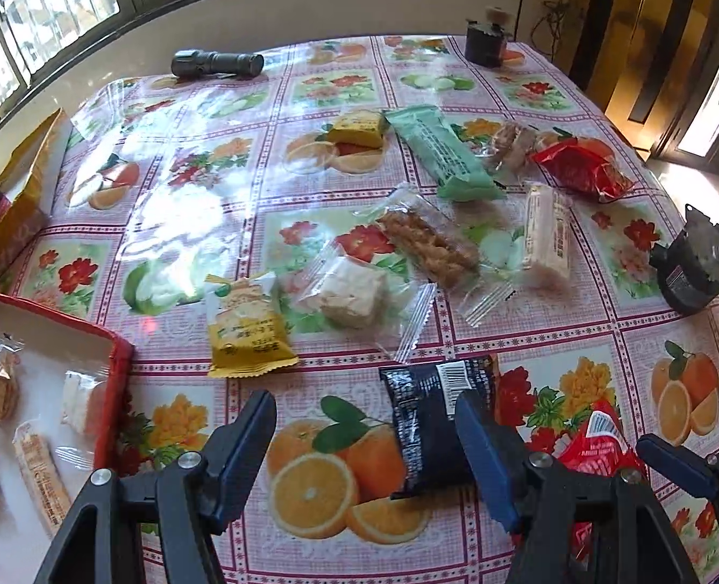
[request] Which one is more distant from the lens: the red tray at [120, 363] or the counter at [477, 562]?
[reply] the red tray
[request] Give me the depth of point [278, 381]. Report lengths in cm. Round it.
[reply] 17 cm
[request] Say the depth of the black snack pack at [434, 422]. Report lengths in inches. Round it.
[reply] 5 in
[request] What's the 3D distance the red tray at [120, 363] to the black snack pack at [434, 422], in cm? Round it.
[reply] 17 cm
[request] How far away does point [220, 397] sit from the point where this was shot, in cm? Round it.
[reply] 16 cm
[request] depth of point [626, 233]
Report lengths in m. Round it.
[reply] 0.20 m
